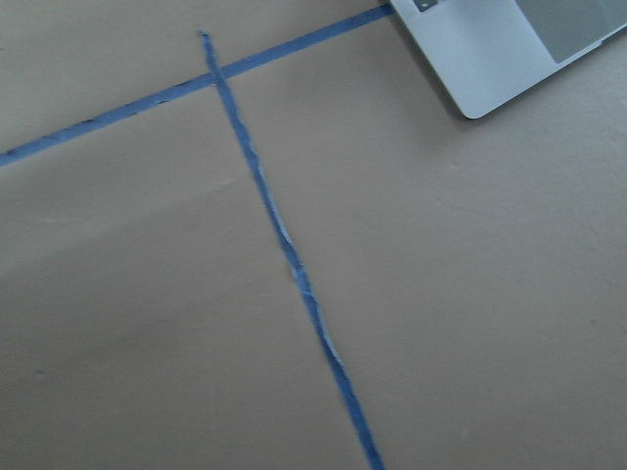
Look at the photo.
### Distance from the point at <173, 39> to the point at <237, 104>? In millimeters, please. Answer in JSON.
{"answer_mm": 71}

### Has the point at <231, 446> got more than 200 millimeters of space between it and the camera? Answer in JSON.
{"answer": true}

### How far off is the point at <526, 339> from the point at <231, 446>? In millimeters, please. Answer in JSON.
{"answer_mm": 229}

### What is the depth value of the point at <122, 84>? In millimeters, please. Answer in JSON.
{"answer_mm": 345}

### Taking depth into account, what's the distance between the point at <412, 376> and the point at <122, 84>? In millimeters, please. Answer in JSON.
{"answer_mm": 307}

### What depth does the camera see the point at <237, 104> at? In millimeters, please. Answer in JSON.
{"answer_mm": 347}

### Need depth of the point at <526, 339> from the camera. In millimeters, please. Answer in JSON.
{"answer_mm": 339}

